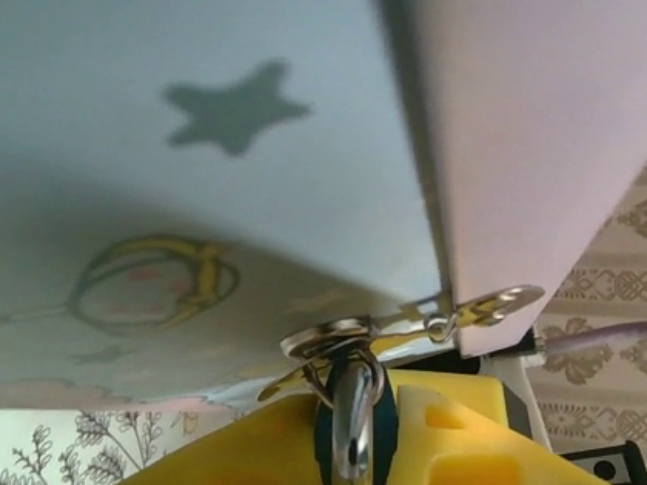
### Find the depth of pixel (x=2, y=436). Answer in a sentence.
From where the picture was taken, pixel (x=2, y=436) is about 0.142 m away.

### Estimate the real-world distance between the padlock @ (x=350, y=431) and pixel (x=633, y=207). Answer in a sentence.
The distance separating the padlock @ (x=350, y=431) and pixel (x=633, y=207) is roughly 0.649 m.

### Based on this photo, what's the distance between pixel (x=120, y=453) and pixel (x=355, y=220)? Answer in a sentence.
Measured point to point, pixel (x=120, y=453) and pixel (x=355, y=220) are 0.156 m apart.

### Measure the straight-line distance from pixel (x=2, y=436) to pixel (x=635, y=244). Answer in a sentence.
The Euclidean distance from pixel (x=2, y=436) to pixel (x=635, y=244) measures 0.628 m.

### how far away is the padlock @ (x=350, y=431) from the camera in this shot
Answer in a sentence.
The padlock @ (x=350, y=431) appears at a camera distance of 0.070 m.

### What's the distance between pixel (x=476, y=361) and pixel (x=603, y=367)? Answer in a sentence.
From pixel (x=476, y=361) to pixel (x=603, y=367) it is 0.480 m.

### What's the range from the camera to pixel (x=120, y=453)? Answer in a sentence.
The image puts pixel (x=120, y=453) at a depth of 0.183 m.

